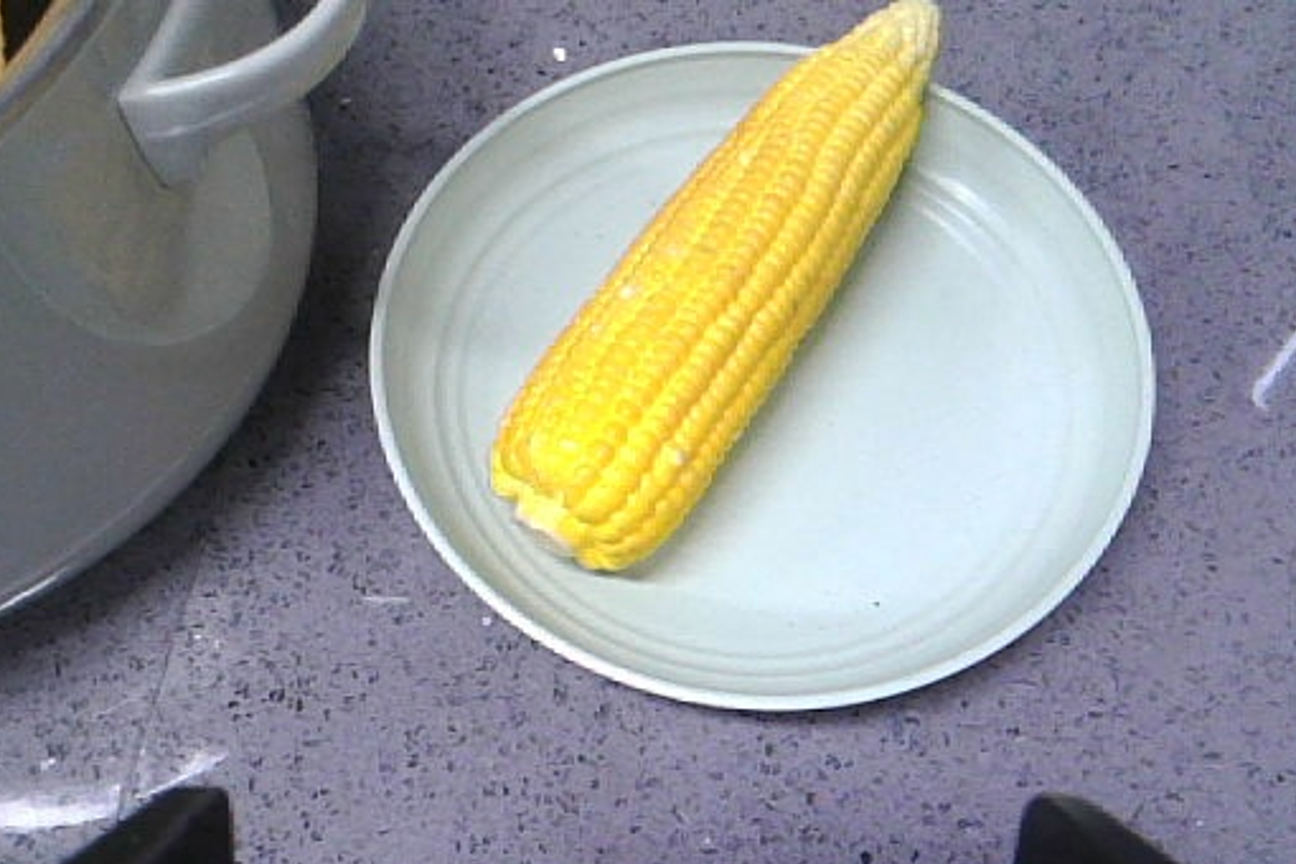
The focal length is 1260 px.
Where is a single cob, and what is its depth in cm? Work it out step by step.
Location: (712, 290)
Endpoints: (657, 214), (813, 323)
Apparent span = sqrt((813 - 657)**2 + (323 - 214)**2) = 190 px
True span ~ 4.7 cm
Depth = focal length * true span / apparent span = 1260 * 4.7 / 190 = 31.2 cm
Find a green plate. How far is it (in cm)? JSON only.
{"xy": [966, 486], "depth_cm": 32.4}
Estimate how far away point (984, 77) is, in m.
0.396
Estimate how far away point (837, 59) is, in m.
0.329
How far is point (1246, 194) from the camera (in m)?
0.379
